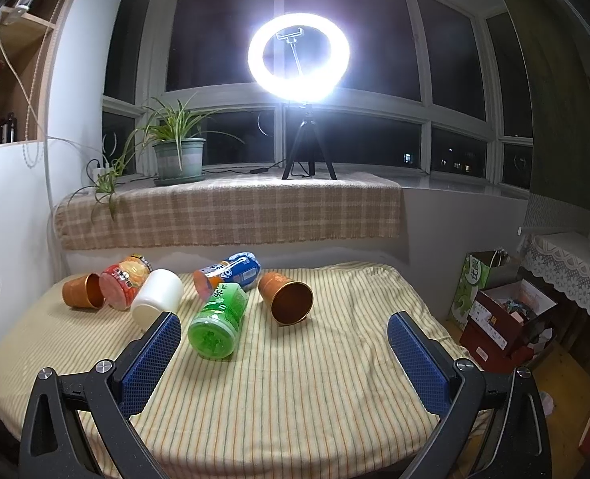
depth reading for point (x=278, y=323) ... 14.3 inches
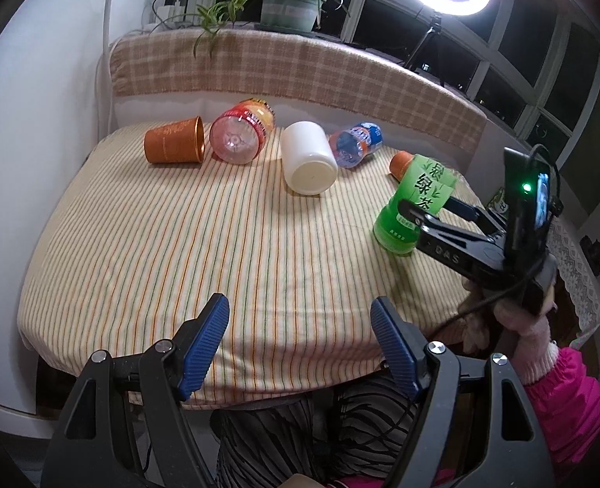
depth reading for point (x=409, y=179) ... 8.9 inches
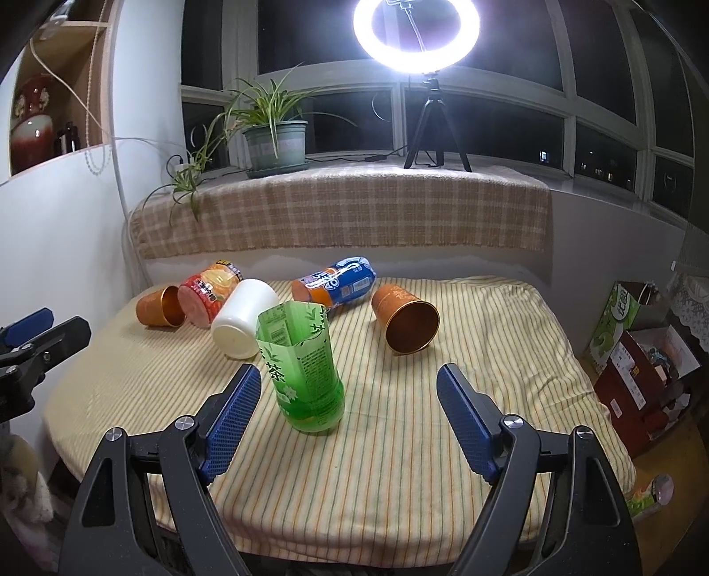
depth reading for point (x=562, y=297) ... 19.3 inches
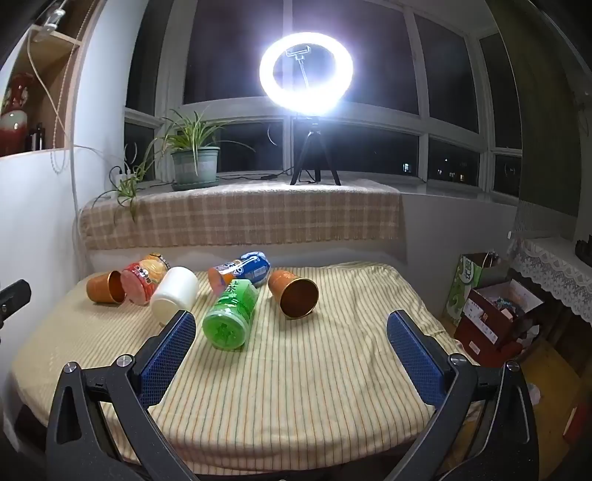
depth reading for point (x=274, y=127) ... 44.2 inches
